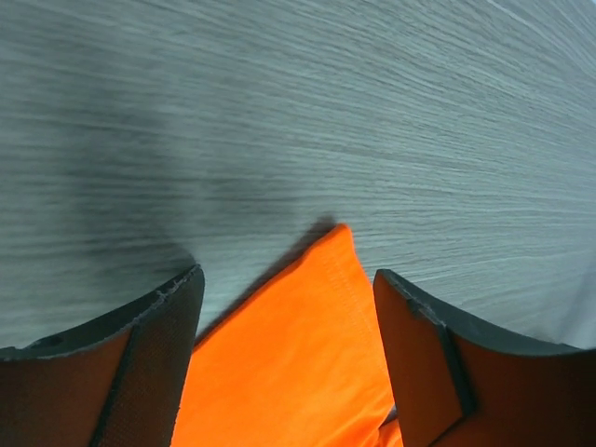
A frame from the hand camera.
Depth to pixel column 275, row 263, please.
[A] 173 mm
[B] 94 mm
A

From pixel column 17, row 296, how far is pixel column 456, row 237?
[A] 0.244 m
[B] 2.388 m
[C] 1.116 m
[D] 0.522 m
A

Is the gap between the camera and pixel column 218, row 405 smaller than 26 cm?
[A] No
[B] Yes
B

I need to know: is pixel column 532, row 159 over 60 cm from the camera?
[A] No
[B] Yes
A

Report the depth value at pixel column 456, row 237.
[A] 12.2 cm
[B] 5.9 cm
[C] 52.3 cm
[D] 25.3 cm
D

